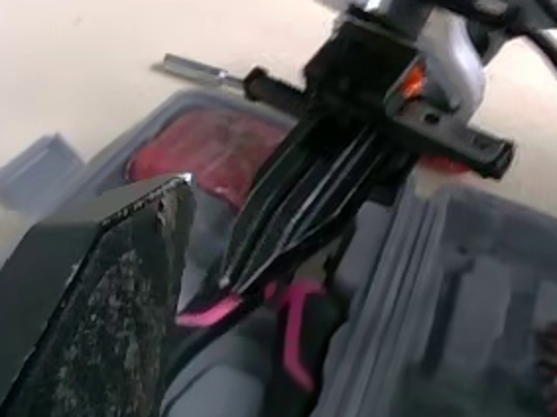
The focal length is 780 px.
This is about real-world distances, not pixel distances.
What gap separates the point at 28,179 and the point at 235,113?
0.306 feet

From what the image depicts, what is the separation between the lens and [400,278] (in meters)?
0.29

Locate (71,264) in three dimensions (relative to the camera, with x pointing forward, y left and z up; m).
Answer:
(0.073, 0.018, -0.005)

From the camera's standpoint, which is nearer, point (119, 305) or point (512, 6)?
point (119, 305)

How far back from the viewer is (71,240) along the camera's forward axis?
0.08 m

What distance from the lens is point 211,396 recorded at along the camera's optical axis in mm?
254

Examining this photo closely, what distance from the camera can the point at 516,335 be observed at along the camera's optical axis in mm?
288

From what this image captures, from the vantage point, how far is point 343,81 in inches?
10.96

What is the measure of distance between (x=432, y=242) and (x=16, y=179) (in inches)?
6.18

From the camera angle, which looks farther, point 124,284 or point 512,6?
point 512,6

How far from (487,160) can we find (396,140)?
0.04 m

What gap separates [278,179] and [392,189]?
0.214 ft

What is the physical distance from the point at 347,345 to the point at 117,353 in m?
0.19

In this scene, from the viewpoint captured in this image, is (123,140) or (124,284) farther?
(123,140)

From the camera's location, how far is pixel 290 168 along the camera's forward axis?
0.28 metres

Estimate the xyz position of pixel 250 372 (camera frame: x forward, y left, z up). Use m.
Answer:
(0.261, 0.008, -0.053)

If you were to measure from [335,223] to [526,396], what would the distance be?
9.1 cm

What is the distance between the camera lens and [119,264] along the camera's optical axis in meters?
0.08

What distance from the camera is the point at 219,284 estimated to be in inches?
10.43

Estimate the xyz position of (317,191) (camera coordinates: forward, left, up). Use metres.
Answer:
(0.281, -0.015, 0.006)

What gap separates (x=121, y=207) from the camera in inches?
3.35
